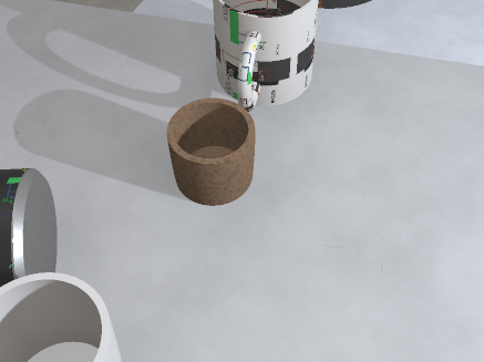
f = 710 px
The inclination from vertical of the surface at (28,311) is 1°.
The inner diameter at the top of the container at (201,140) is 0.050 m.
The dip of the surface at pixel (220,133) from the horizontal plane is 87°.
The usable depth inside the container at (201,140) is 0.045 m.
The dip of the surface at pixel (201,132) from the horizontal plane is 88°.
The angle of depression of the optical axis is 53°.
